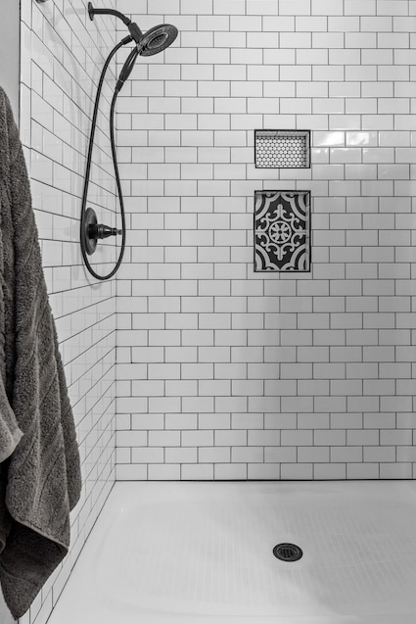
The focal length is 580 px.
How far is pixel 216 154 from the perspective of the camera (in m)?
2.46

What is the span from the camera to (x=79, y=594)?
1.86 metres

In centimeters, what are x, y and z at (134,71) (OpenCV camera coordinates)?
(-32, -103, 243)

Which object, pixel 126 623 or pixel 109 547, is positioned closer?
pixel 126 623

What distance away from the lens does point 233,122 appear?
2.44 m

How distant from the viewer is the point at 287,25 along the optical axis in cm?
240

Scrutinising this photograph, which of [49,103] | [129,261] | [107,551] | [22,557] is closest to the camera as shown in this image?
[22,557]

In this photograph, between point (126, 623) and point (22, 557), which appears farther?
point (126, 623)

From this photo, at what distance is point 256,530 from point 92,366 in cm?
86

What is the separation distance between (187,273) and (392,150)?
1.04 meters

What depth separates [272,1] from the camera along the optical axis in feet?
7.85

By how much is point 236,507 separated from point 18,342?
1.60m

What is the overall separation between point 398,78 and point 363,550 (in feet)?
6.18

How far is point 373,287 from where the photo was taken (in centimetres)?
251

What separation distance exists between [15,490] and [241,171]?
1.74m

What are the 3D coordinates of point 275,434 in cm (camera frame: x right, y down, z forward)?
(30, 53, 259)

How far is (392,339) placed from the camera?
8.31 ft

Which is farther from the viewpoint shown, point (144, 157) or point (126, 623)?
point (144, 157)

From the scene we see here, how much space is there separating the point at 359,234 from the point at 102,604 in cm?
168

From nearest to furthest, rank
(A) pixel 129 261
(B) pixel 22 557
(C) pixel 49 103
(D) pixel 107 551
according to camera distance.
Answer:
(B) pixel 22 557 → (C) pixel 49 103 → (D) pixel 107 551 → (A) pixel 129 261

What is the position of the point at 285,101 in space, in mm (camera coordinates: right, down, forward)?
(334, -909, 2432)

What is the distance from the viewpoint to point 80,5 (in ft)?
6.12

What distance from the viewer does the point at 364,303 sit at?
2519 millimetres
